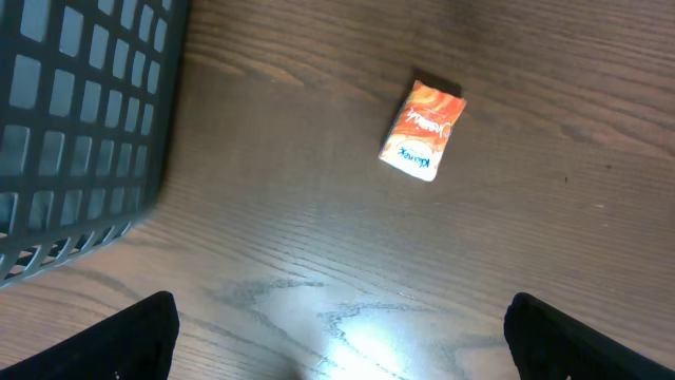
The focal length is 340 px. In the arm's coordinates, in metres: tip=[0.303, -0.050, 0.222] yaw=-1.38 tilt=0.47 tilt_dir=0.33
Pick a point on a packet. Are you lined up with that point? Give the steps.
Packet: at (411, 152)
Going straight down, the gripper lands at: (356, 227)
Gap right in the picture ~ 0.047 m
Gap up in the picture ~ 0.068 m
Picture right, in the arm's axes = (cos(yaw), sin(yaw)) = (cos(-1.38), sin(-1.38)) = (0.190, -0.982)
Picture up, in the arm's axes = (-sin(yaw), cos(yaw)) = (0.982, 0.190)
Move = gap right * picture right + gap up * picture up = 0.047 * (0.190, -0.982) + 0.068 * (0.982, 0.190) = (0.076, -0.033) m
Goal = tip + move = (0.303, -0.050) + (0.076, -0.033) = (0.379, -0.083) m
Length of the move = sqrt(0.076**2 + (-0.033)**2) = 0.083 m
Lined up (within 0.02 m)? 0.083 >= 0.02, so no
